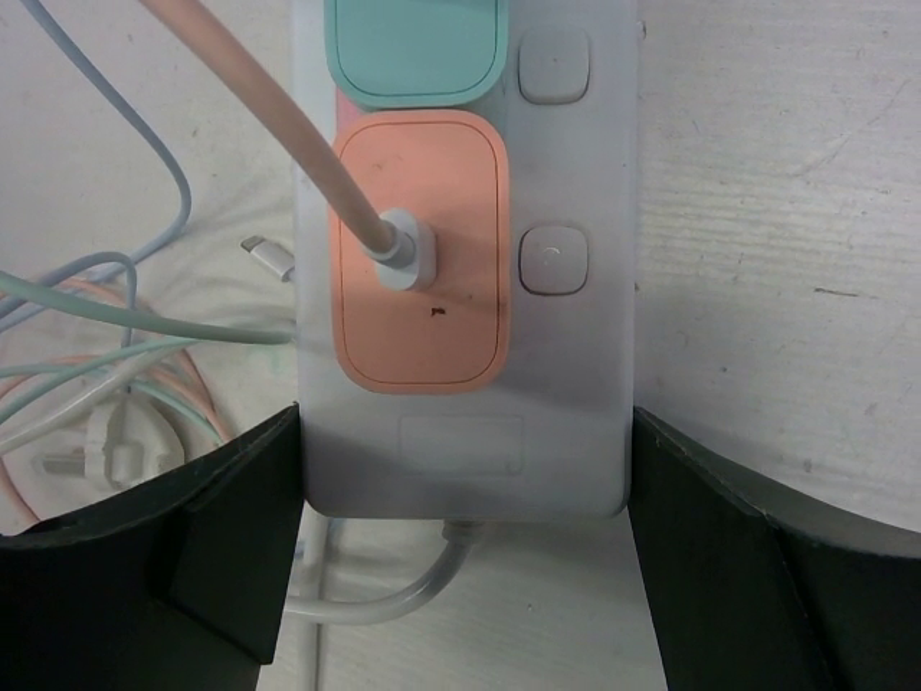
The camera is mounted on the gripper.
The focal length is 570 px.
Input: To push the socket away from the teal plug seen at (418, 43), which side of the socket does my hand go on, left or right, from the camera's view?
Output: Left.
Input: Is the socket the wrong answer to 'which is more to the right in this image, the socket or the teal plug seen at (418, 43)?'
Output: No.
Input: If you swept your eyes up from the bottom edge of the picture, which of the teal plug seen at (418, 43) or the socket would you come to first?
Output: The socket.
